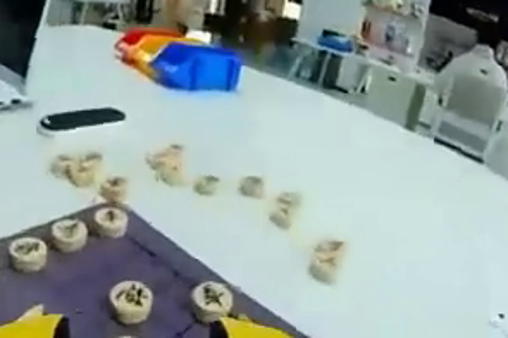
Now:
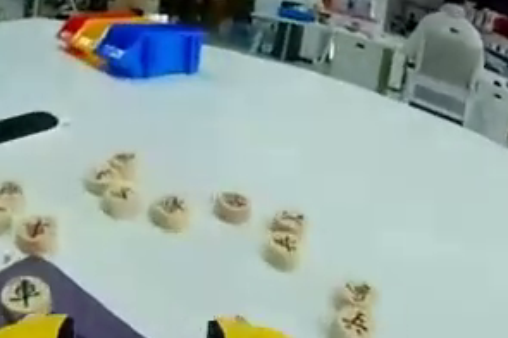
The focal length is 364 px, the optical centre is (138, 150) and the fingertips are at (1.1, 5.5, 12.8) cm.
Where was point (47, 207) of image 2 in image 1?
[120, 172]
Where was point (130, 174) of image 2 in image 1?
[179, 159]
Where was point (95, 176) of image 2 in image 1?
[154, 157]
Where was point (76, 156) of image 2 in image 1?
[139, 142]
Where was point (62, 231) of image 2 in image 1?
[131, 188]
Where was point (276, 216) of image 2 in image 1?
[282, 194]
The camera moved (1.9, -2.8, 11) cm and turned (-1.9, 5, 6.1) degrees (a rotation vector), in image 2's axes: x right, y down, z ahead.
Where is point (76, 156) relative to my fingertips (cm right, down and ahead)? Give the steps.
Same point in image 1: (139, 142)
Lens distortion: small
Corrected for the turn = (139, 142) rotated by (1.9, -5, -6.1) degrees = (106, 132)
Disparity in x = 106 - 76 = 30 px
Pixels from centre = 106 - 138 = -32 px
Depth = (focal length * move right - pixels from centre * move ahead) / disparity = (364 * 1.9 - (-32) * 11) / 30 = (691.6 - (-352)) / 30 = 1043.6 / 30 = 34.8 cm
Right of the camera = (x - centre x) * depth / focal length = (76 - 138) * 34.8 / 364 = -5.9 cm
Down from the camera = (y - centre y) * depth / focal length = (156 - 150) * 34.8 / 364 = 0.6 cm
From the fingertips = (right, down, depth) - fingertips = (-5.9, 0.6, 34.8) - (1.1, 5.5, 12.8) = (-7.0, -4.9, 22.0) cm
Would closing now pinch that exact spot? no
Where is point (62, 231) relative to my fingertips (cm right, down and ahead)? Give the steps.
Same point in image 1: (131, 188)
Lens distortion: small
Corrected for the turn = (131, 188) rotated by (1.9, -5, -6.1) degrees = (103, 178)
Disparity in y = 178 - 231 = -53 px
Pixels from centre = 178 - 150 = 28 px
Depth = (focal length * move down - pixels from centre * move ahead) / disparity = (364 * (-2.8) - 28 * 11) / (-53) = (-1019.2 - 308) / (-53) = -1327.2 / (-53) = 25.0 cm
Right of the camera ≈ -5.4 cm
Down from the camera ≈ 5.8 cm
From the fingertips = (right, down, depth) - fingertips = (-5.4, 5.8, 25.0) - (1.1, 5.5, 12.8) = (-6.5, 0.3, 12.2) cm
Would closing now pinch that exact spot? no
